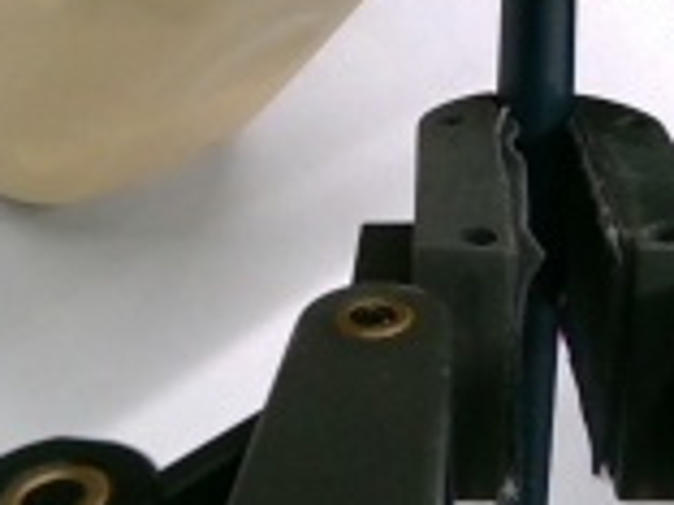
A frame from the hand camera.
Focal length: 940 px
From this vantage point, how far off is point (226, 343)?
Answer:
Roughly 252 mm from the viewpoint.
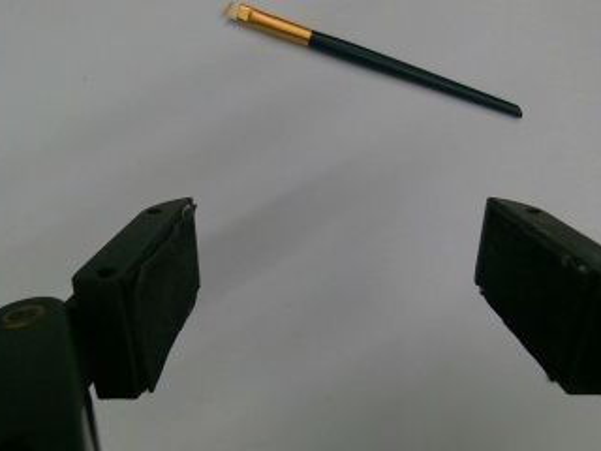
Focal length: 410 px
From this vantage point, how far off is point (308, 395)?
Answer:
Roughly 185 mm from the viewpoint.
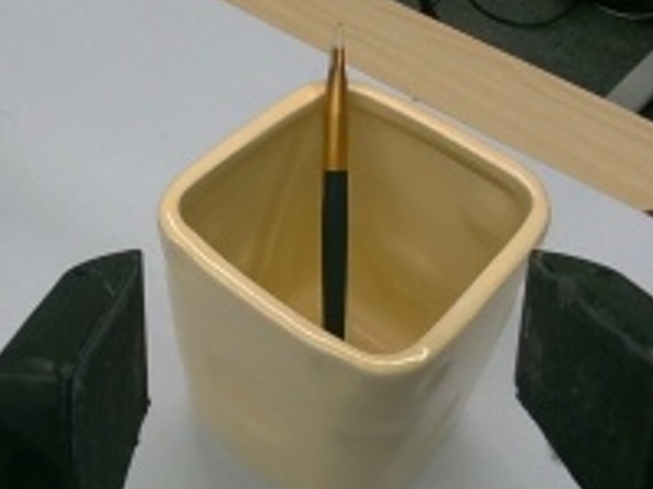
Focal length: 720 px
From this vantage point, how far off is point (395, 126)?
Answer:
Roughly 212 mm from the viewpoint.
